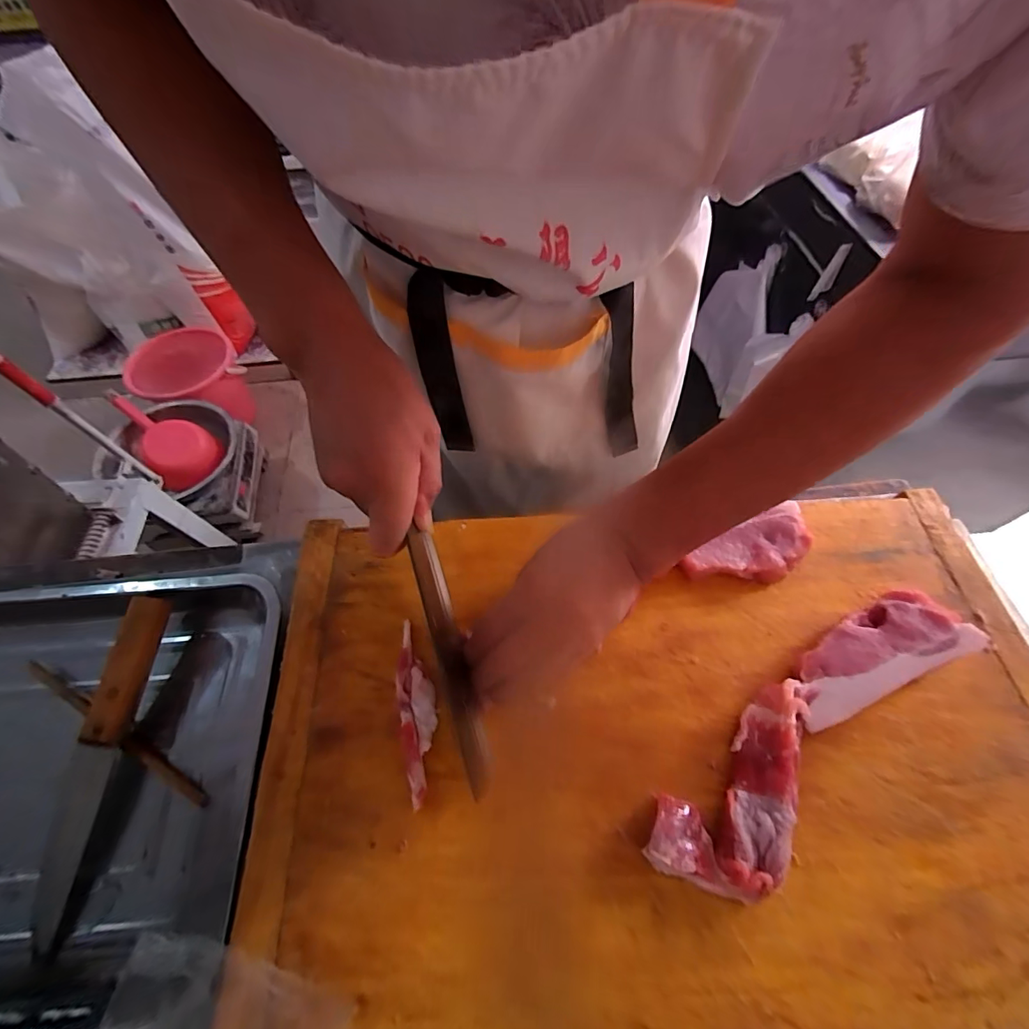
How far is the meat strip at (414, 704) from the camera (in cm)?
33.5
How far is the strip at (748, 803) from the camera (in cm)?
30.8
